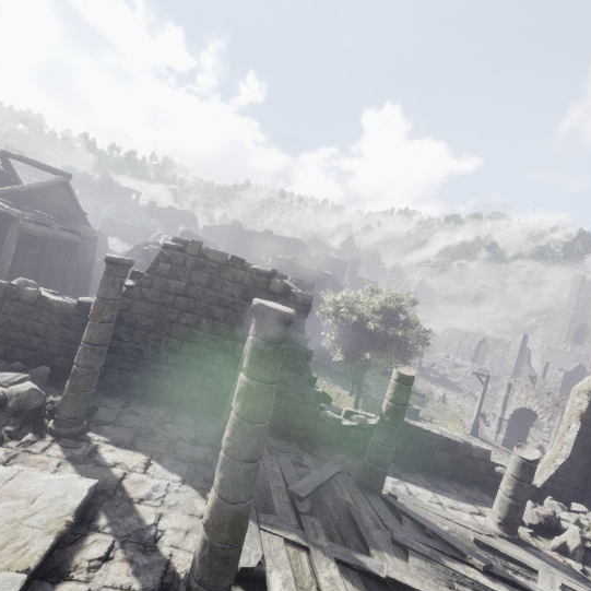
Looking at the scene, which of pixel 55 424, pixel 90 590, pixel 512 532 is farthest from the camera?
pixel 512 532

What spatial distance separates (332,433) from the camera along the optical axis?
36.2ft

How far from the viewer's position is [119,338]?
10.1 meters

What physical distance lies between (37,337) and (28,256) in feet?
44.7

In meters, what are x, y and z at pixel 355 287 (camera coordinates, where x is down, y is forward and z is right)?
(-1.13, 51.53, 8.81)

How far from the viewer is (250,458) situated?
443 cm

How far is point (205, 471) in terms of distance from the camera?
7.62m

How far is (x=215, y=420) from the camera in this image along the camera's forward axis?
407 inches

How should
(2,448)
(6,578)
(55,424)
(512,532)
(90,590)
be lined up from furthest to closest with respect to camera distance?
(512,532), (55,424), (2,448), (90,590), (6,578)

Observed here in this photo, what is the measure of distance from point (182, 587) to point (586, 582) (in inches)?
352

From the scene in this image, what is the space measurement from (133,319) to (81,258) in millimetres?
18141

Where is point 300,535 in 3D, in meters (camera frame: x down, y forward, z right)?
(4.15, 6.13, 0.09)

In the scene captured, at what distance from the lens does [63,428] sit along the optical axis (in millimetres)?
7391

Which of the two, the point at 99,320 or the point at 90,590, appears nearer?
the point at 90,590

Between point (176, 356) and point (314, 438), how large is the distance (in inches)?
193

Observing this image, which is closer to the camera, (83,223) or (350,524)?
(350,524)

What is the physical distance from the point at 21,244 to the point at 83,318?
1326 centimetres

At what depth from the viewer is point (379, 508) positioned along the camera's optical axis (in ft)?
25.7

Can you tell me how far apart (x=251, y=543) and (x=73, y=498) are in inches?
110

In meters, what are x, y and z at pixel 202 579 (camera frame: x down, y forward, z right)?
(3.50, 4.37, -1.15)

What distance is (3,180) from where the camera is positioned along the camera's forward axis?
2351 cm

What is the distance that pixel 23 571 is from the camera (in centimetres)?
397
